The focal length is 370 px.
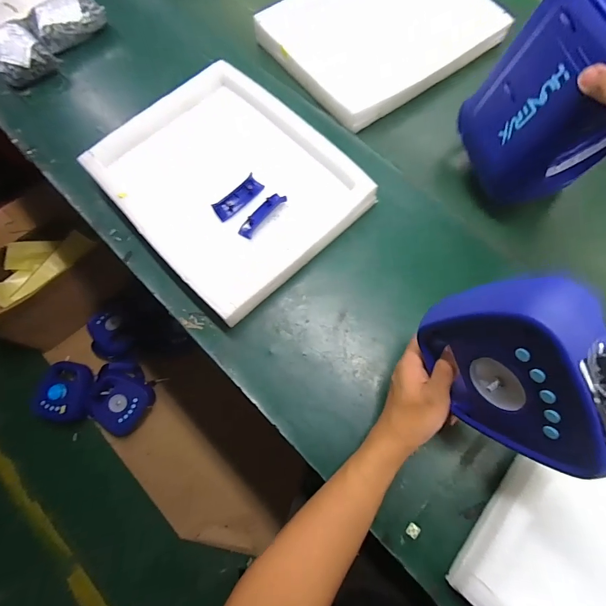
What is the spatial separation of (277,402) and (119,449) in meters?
0.878

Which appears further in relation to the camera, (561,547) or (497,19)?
(497,19)

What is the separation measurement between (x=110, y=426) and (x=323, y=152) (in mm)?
1011

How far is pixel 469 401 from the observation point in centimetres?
37.0

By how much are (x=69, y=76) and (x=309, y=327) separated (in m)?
0.668

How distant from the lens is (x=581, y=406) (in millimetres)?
257

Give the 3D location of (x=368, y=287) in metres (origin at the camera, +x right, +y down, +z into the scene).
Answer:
(0.091, -0.021, 0.509)

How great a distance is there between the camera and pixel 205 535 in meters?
1.038

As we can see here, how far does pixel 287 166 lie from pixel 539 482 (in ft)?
1.706

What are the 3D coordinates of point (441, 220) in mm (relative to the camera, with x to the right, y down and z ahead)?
(196, -117, 518)

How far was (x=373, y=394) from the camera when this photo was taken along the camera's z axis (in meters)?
0.460

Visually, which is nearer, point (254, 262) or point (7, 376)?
point (254, 262)

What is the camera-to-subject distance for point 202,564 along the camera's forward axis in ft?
3.379

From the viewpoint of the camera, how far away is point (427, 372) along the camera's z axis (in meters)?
0.394

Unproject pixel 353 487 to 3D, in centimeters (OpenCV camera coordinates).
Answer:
(5.1, 18.5, 36.7)

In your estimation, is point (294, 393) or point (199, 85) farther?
point (199, 85)

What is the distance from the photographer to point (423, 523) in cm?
41.5

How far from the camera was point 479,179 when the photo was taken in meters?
0.526

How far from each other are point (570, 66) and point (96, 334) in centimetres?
129.1

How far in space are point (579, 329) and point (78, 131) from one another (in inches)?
30.01

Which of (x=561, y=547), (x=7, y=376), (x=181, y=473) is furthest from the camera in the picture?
(x=7, y=376)

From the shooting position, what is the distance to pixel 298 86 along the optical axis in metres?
0.650

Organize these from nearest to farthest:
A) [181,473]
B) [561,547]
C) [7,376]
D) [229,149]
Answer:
[561,547] → [229,149] → [181,473] → [7,376]
